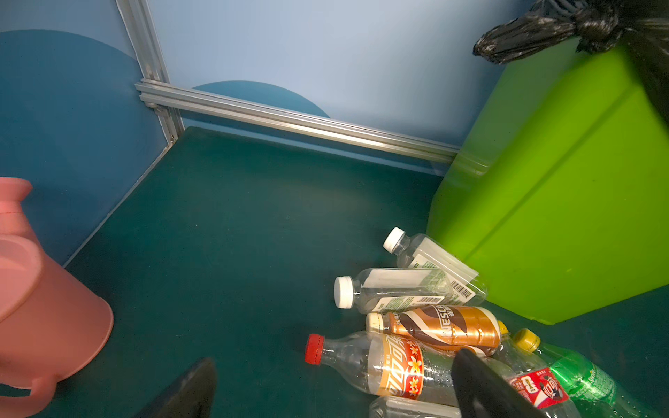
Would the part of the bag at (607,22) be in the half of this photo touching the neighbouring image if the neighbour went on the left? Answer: no
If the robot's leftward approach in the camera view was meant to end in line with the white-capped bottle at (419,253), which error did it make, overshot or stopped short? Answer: overshot
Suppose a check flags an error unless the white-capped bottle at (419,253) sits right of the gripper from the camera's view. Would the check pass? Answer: yes
